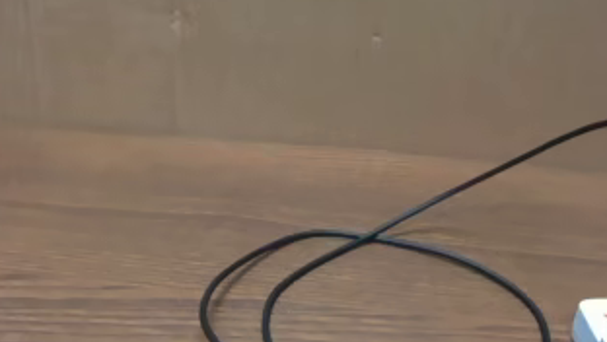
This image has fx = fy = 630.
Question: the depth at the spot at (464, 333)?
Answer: around 39.5 cm

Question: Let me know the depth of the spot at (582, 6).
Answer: around 56.6 cm

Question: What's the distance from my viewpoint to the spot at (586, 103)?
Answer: around 60.2 cm

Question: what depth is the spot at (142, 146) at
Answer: around 61.6 cm

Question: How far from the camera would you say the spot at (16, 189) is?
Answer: around 52.6 cm

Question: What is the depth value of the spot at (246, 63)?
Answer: around 61.5 cm

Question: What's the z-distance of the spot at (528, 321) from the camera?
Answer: around 40.8 cm

